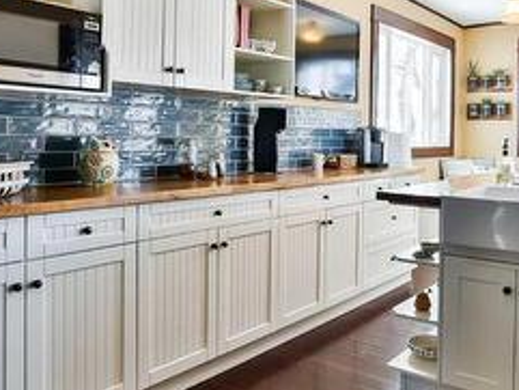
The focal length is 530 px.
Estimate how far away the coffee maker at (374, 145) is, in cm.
418.4
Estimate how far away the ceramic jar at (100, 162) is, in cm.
232.0
